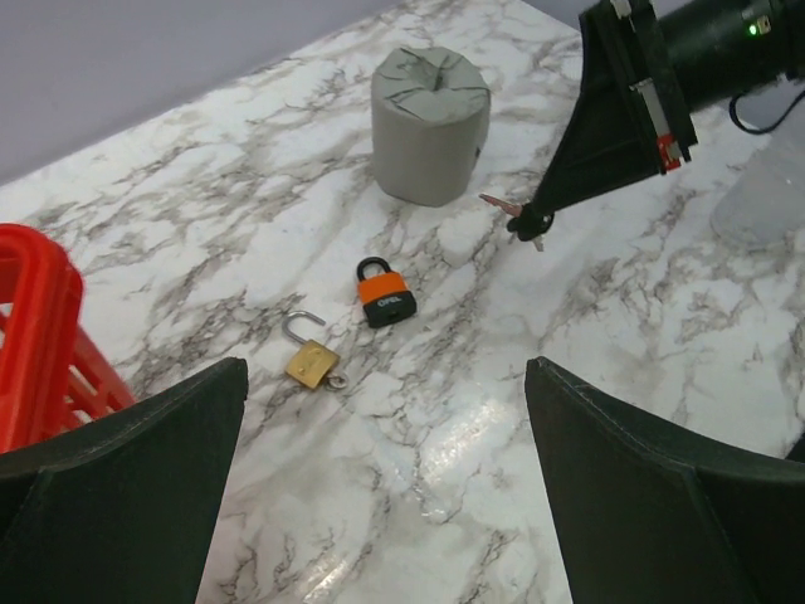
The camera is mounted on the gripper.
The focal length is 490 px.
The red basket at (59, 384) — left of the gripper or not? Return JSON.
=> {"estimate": true}
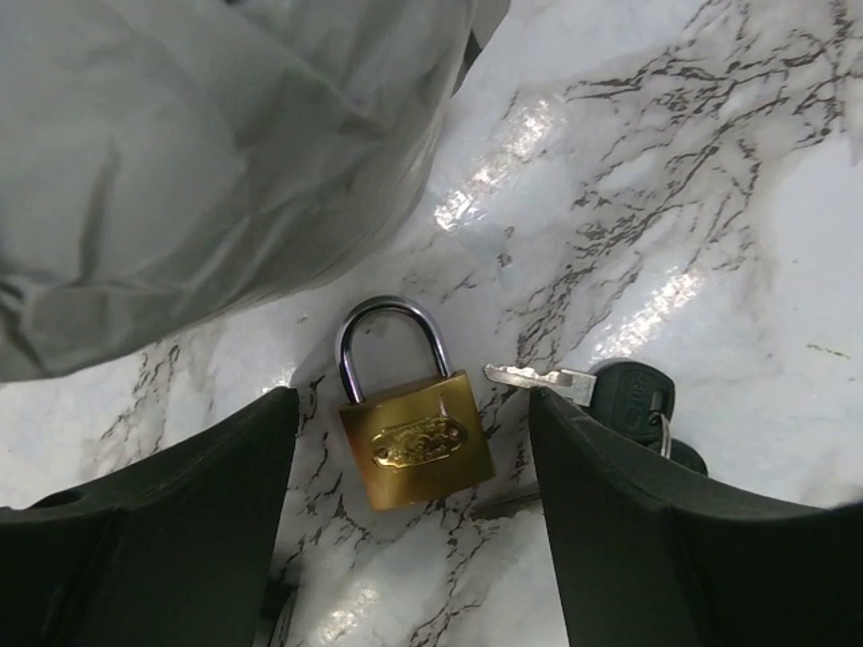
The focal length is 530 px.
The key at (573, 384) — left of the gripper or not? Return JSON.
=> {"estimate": false}
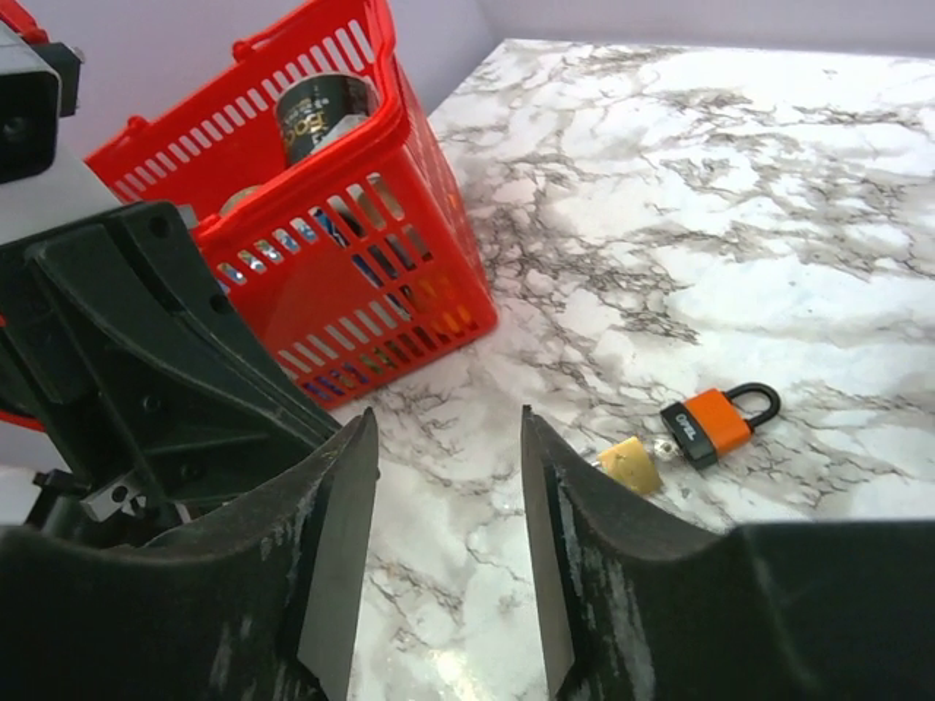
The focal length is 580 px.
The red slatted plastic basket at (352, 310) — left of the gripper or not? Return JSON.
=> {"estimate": true}
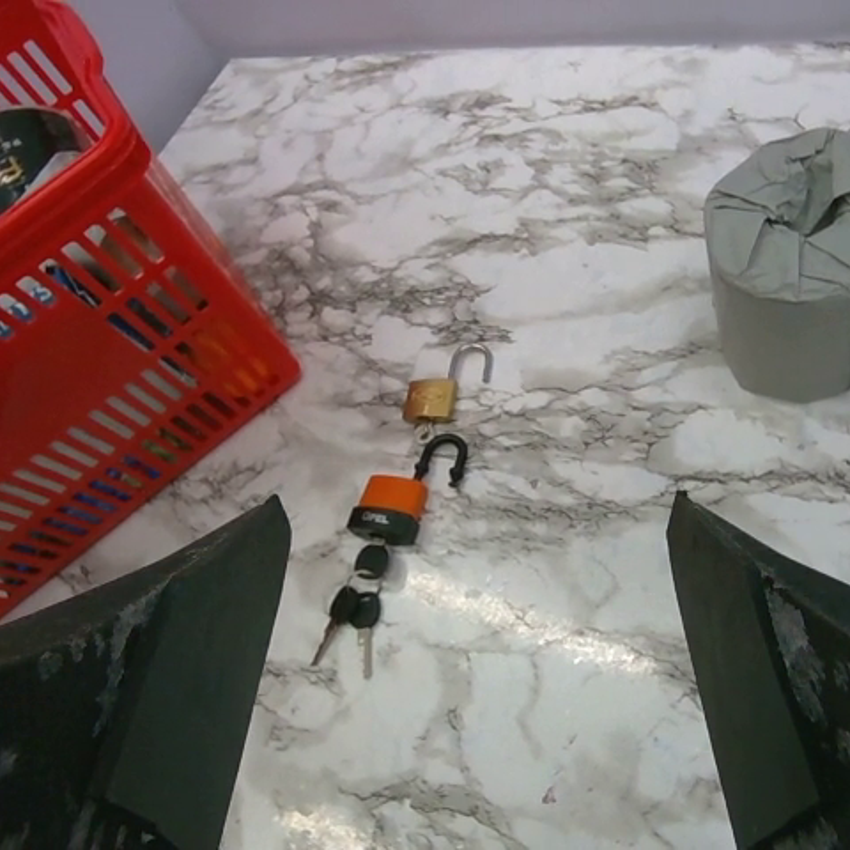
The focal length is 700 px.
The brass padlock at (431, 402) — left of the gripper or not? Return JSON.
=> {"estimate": true}
